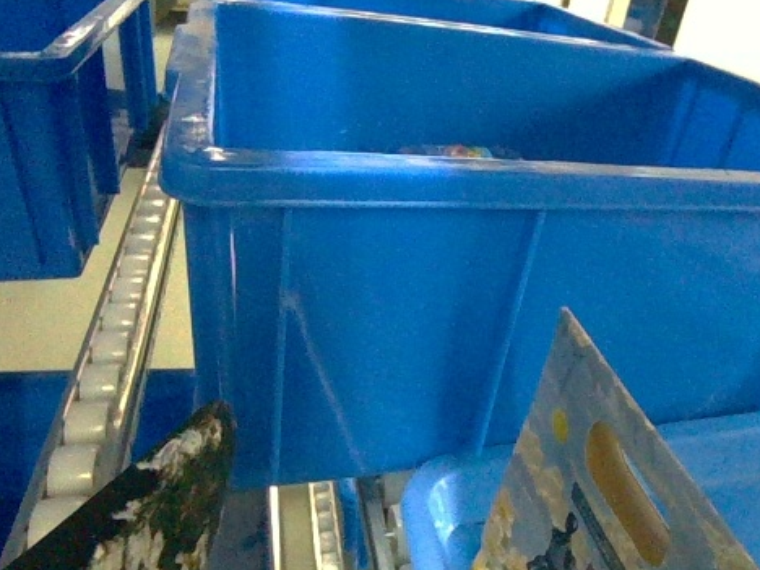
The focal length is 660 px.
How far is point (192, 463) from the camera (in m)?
0.084
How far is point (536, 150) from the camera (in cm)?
65.8
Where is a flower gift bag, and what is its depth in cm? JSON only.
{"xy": [608, 551], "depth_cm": 18.8}
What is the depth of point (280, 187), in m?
0.221
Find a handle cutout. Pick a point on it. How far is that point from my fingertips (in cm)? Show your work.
Where the fingertips would meet: at (510, 422), depth ≈ 10.0 cm
Handle cutout: at (611, 470), depth ≈ 18.7 cm
Ahead = object depth - fingertip depth = 18.7 - 10.0 = 8.7 cm
Right of the fingertips ≈ 3.6 cm
Down from the fingertips ≈ 3.4 cm
Distance = √(ahead² + right² + down²) = √(8.7² + 3.6² + 3.4²) = 10.0 cm
